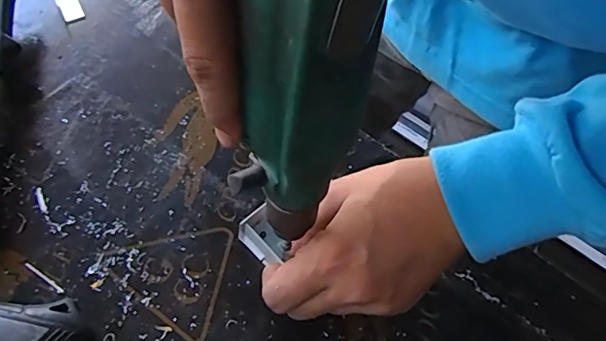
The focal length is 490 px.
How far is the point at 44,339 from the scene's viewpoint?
274 mm

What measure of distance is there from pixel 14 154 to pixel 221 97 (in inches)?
9.85

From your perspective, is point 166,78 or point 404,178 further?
point 166,78

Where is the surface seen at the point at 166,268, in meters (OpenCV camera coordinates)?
(-0.092, 0.066, 0.323)

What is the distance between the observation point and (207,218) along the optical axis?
1.138 ft

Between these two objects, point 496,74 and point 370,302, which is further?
point 496,74

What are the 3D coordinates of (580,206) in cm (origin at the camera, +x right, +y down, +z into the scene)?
(12.8, 1.7, 24.5)

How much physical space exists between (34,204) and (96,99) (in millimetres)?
101

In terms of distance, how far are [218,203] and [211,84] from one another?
0.597 ft

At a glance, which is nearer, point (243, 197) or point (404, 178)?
point (404, 178)

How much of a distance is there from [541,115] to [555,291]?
5.90 inches

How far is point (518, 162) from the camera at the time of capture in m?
0.257

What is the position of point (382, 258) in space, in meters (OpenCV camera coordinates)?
(0.041, 0.047, 0.265)

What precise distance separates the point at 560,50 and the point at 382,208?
0.208 metres

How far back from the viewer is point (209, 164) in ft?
1.217

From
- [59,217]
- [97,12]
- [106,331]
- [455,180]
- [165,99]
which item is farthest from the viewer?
[97,12]

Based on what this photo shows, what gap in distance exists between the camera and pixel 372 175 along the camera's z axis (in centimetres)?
28.6

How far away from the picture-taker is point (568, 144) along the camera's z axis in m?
0.242

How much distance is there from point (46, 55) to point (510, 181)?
0.374 meters

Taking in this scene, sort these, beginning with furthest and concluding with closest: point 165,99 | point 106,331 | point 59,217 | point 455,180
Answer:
1. point 165,99
2. point 59,217
3. point 106,331
4. point 455,180

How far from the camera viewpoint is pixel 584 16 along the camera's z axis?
0.293 m

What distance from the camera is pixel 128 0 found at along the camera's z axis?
0.456 metres

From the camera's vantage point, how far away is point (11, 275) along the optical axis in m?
0.308
